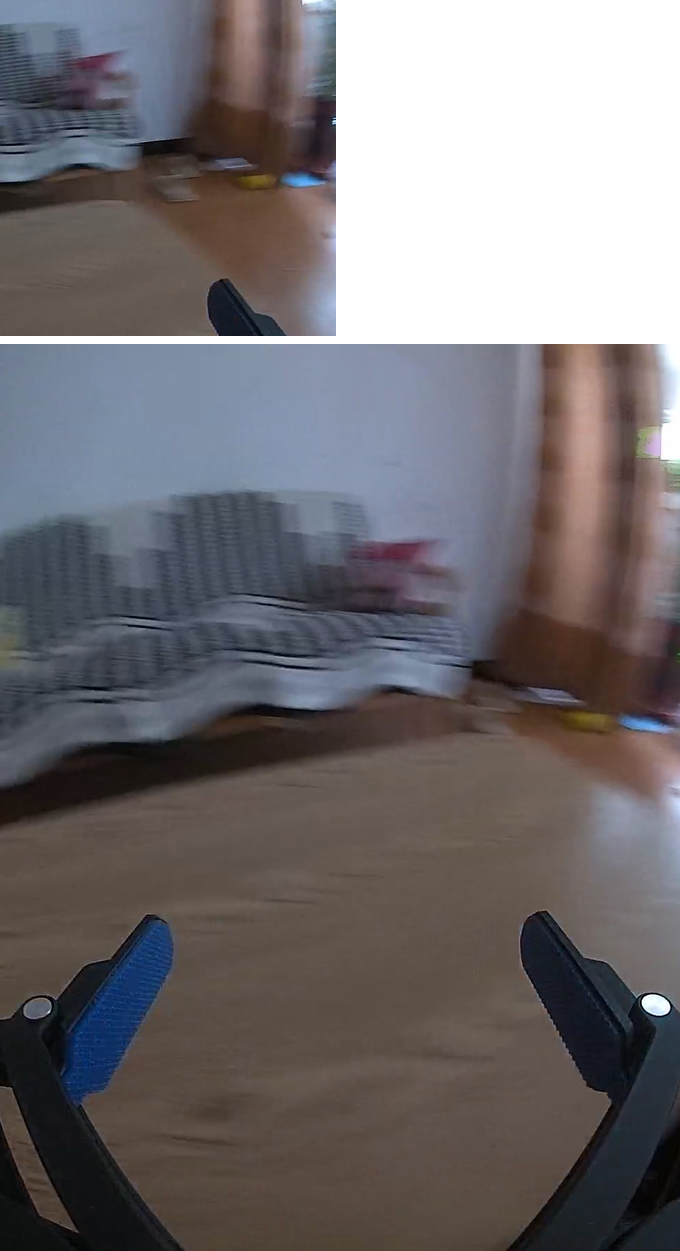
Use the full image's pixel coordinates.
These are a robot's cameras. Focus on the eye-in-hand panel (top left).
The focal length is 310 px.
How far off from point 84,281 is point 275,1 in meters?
2.04

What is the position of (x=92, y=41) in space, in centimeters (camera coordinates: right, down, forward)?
(-42.8, -79.5, 179.2)

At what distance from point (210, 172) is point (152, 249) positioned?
5.639ft

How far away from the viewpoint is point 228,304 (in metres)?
0.10

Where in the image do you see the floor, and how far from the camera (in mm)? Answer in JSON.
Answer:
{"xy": [30, 298], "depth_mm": 334}

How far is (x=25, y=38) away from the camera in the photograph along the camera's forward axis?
1.43 metres

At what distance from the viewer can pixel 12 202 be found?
3.751 ft

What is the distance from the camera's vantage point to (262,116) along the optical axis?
201.3 centimetres

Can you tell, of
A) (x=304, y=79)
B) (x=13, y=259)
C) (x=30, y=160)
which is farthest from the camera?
(x=304, y=79)

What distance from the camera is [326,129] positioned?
6.999ft

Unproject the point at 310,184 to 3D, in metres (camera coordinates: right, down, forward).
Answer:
(1.103, 0.093, 2.188)

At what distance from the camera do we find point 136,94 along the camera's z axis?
6.872 feet

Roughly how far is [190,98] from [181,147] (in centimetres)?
39.1

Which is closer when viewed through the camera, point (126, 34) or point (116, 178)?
point (116, 178)

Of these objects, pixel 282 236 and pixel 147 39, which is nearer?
pixel 282 236

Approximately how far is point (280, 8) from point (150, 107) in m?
1.17

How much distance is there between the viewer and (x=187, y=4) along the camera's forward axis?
82.68 inches

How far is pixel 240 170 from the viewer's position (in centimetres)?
219.8
